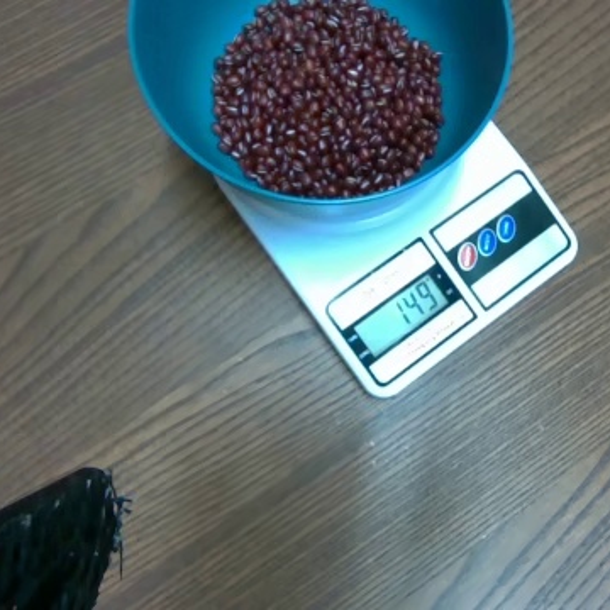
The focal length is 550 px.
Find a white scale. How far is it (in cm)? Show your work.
Location: (407, 268)
Endpoints: (298, 293), (509, 143)
Size in the image = √((509 - 298)² + (293 - 143)²) = 259 px
Physical size ≈ 15.1 cm
Distance = focal length · physical size / size in the image = 550 · 15.1 / 259 = 32.1 cm
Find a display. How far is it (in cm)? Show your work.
Location: (419, 302)
Endpoints: (365, 342), (438, 287)
Size in the image = √((438 - 365)² + (342 - 287)²) = 91 px
Physical size ≈ 5.1 cm
Distance = focal length · physical size / size in the image = 550 · 5.1 / 91 = 30.8 cm
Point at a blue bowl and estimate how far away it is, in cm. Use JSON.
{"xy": [182, 31], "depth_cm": 26.2}
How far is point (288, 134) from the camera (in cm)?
27.6
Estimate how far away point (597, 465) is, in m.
0.32
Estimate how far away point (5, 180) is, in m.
0.32
